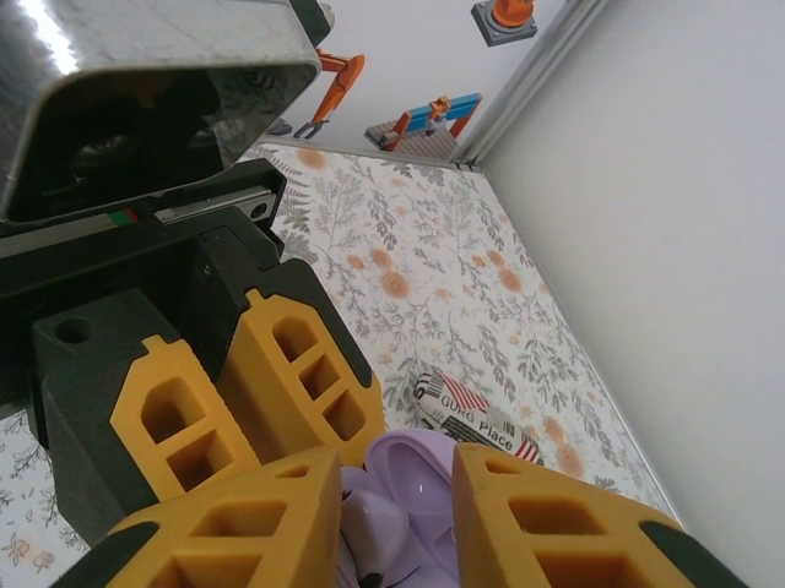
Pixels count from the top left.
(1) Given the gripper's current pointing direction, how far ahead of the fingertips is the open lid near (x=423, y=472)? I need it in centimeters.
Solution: 1.0 centimeters forward.
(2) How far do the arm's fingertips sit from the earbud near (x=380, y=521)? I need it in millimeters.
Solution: About 14 millimeters.
